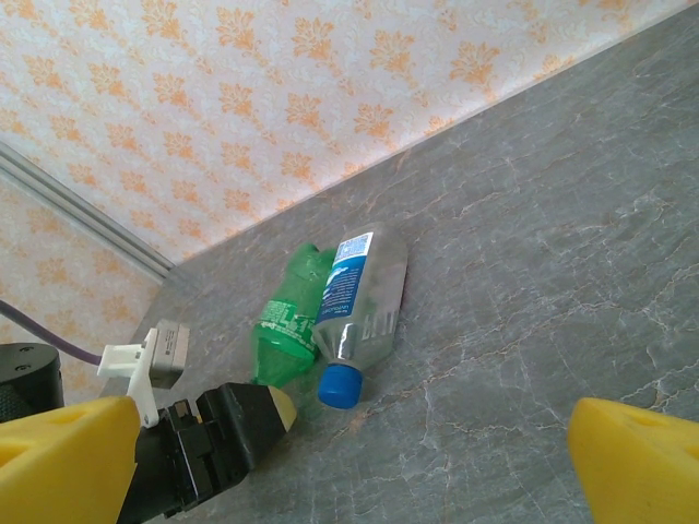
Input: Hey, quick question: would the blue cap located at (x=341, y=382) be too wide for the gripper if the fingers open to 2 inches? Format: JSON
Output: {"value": false}
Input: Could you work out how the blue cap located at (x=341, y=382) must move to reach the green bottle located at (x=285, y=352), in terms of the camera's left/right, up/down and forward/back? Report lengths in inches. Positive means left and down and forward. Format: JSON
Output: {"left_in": 1.9, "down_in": -0.4, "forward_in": 2.0}
